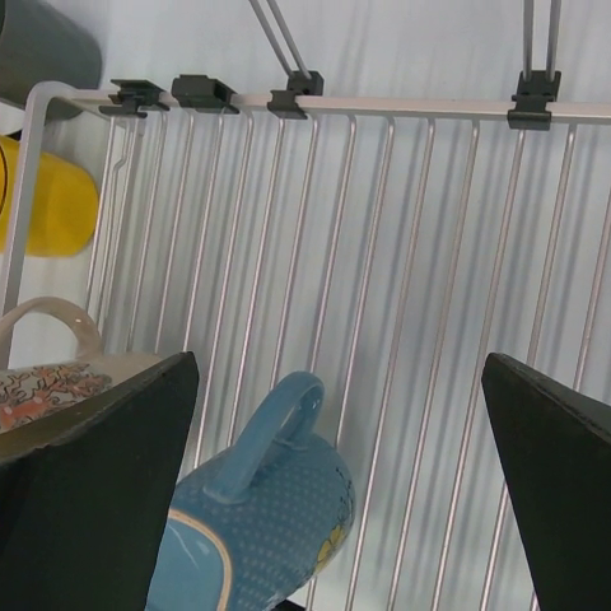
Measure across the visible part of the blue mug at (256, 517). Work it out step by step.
True size ≈ 7.3 cm
Edges: (203, 464), (313, 574)
Size in pixels = √((313 - 203)² + (574 - 464)²) = 156 px
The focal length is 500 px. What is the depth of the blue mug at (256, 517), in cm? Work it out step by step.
Distance from the camera = focal length · true size / size in pixels = 500 · 7.3 / 156 = 23.4 cm
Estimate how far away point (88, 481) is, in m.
0.087
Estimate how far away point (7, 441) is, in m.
0.084
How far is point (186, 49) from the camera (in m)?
0.387
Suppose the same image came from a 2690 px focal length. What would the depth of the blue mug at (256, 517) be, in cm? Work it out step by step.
Distance from the camera = focal length · true size / size in pixels = 2690 · 7.3 / 156 = 125.9 cm
